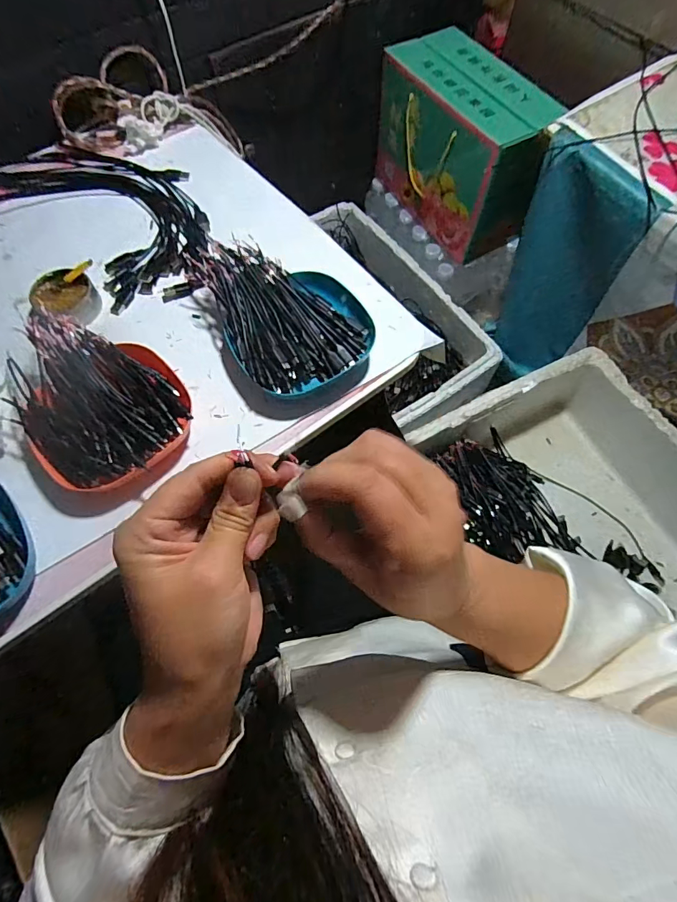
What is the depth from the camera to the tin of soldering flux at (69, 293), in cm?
49.9
